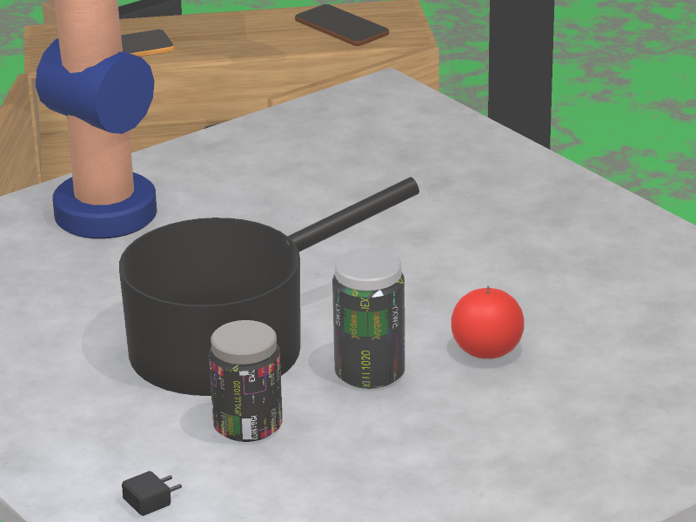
In the real scene, the pot @ (219, 277) and the charger @ (148, 492) are separated by 0.41 m, point to point.
The vector from the surface at (62, 2) to the jar @ (369, 317) has a length of 0.56 m.
The z-distance from the camera to the pot @ (219, 277) is 2.52 m.
The distance between the lens and the jar @ (369, 317) is 2.32 m.
